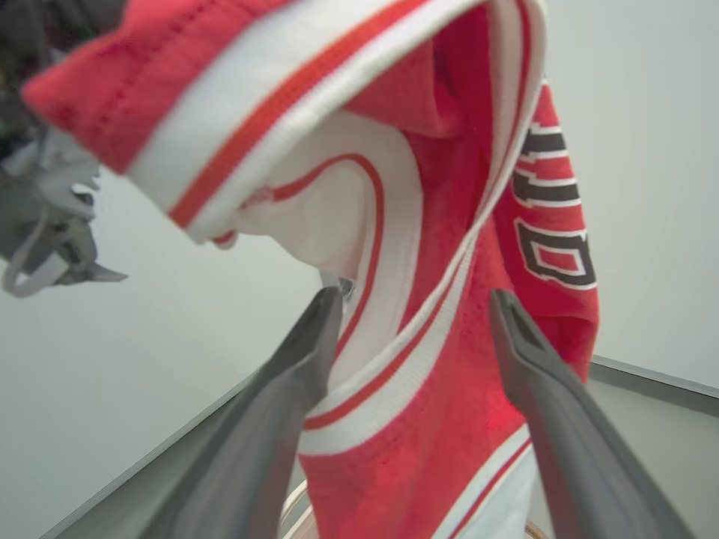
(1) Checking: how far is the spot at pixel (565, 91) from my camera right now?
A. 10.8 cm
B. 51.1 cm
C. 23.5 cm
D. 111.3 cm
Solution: B
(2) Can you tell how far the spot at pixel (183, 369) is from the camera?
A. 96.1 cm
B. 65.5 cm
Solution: B
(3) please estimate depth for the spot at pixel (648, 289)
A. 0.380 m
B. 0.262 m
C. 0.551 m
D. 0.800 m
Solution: C
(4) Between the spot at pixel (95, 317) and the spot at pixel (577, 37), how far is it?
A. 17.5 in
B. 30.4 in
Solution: B
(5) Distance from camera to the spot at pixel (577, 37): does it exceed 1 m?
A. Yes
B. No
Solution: B
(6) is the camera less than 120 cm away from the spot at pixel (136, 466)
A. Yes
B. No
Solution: A
